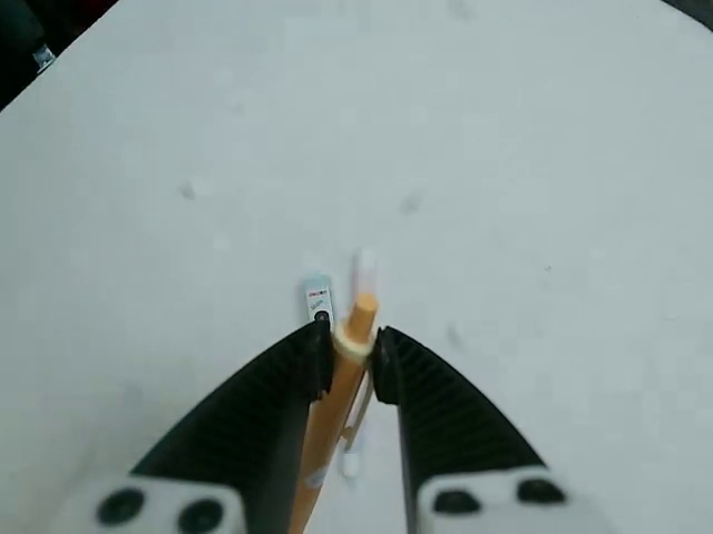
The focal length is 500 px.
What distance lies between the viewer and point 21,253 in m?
0.35

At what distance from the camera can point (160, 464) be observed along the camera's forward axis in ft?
0.28

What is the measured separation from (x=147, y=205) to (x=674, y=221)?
0.35 m

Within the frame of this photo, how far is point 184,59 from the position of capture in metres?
0.38

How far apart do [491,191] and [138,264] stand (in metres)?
0.25

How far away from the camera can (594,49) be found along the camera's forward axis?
1.139 feet

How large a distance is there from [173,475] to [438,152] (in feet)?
0.98

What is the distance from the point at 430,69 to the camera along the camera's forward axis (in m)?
0.36

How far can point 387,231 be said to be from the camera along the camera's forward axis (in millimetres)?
337

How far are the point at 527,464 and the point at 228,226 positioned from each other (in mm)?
297

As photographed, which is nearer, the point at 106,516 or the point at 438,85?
the point at 106,516

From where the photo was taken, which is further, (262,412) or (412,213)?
(412,213)

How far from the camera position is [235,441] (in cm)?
9.2

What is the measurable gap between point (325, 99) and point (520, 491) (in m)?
0.33

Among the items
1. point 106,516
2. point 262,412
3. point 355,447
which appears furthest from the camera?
point 355,447

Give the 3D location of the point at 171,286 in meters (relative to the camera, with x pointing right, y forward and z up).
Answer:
(-0.133, 0.343, -0.013)

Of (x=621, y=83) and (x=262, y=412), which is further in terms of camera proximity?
(x=621, y=83)

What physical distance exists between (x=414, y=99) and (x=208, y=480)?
31.7cm

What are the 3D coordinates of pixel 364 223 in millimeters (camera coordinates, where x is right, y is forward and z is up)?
(-1, 339, 30)

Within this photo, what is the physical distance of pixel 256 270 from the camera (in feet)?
1.12

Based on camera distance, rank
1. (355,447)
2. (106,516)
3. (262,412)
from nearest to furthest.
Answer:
(106,516) → (262,412) → (355,447)

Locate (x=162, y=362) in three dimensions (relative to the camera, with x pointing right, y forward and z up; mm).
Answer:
(-135, 333, -63)

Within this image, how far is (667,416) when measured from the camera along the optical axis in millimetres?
300
